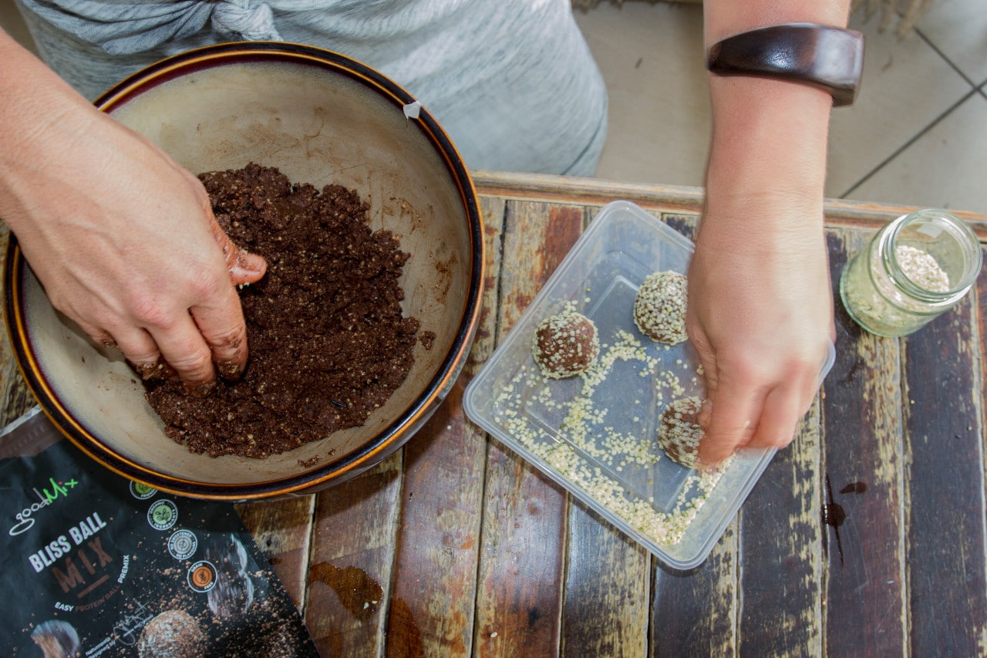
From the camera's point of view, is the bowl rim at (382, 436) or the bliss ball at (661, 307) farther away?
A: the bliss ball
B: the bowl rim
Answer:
A
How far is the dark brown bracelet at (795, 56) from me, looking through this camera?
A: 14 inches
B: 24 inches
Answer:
A
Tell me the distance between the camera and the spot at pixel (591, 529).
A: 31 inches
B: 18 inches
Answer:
B
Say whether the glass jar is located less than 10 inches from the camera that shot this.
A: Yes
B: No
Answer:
B
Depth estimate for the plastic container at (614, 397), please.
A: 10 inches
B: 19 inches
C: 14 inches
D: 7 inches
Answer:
B
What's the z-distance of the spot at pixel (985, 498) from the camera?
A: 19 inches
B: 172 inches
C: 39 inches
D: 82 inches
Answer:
A
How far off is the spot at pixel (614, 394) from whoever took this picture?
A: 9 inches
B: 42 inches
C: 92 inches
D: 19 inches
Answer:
D
